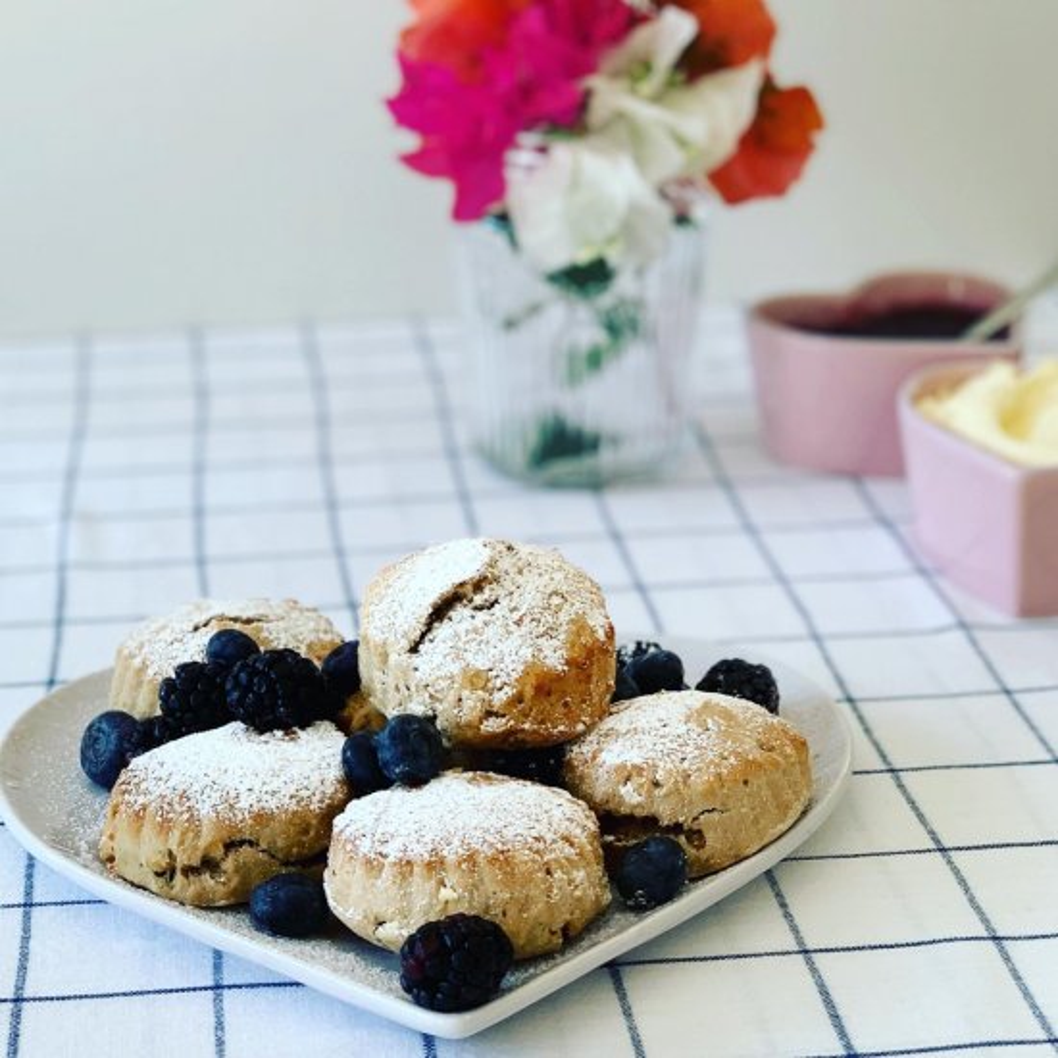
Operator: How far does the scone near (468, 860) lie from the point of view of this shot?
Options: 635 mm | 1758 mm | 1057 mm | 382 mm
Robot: 635 mm
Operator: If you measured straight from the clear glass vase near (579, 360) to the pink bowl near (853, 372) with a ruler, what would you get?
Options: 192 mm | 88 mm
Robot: 88 mm
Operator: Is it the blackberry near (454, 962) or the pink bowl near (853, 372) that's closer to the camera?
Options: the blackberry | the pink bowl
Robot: the blackberry
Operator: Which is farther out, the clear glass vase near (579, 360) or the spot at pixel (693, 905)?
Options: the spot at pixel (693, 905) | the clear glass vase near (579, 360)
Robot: the clear glass vase near (579, 360)
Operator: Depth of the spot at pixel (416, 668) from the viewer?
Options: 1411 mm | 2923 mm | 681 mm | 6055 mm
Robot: 681 mm
